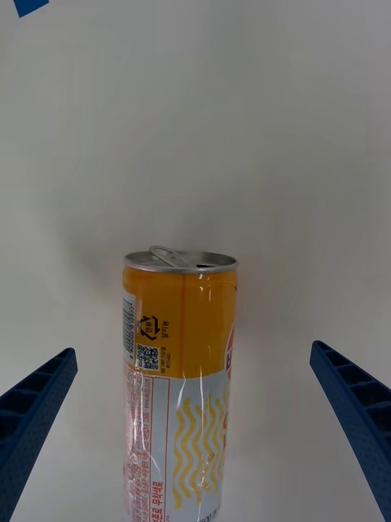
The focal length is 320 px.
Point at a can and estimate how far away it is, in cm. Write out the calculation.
Location: (181, 383)
Edges: (126, 384), (229, 384)
Size in pixels = 229 - 126 = 103 px
Real size ≈ 4.6 cm
Distance from the camera = focal length · real size / size in pixels = 320 · 4.6 / 103 = 14.3 cm
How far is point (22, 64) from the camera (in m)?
0.173
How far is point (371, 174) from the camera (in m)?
0.151
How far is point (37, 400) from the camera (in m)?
0.105
